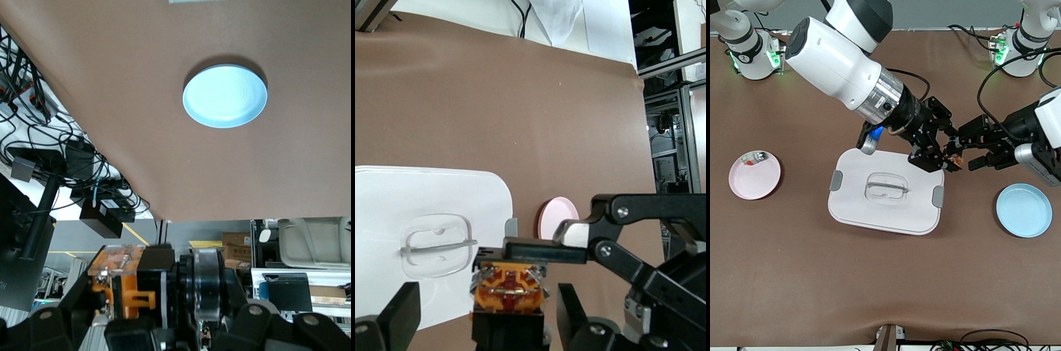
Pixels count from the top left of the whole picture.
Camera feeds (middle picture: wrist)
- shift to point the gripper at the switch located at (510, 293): Right 0.012 m and up 0.009 m.
